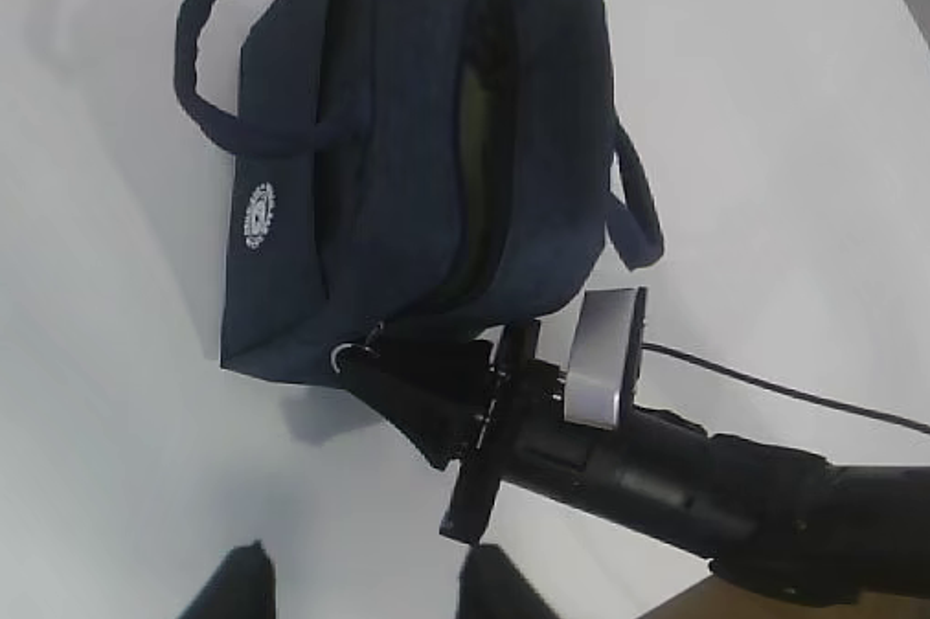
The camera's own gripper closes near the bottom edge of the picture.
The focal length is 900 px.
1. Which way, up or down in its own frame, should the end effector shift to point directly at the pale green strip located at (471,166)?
up
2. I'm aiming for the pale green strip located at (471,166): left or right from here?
right
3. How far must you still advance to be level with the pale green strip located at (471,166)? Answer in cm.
20.9 cm
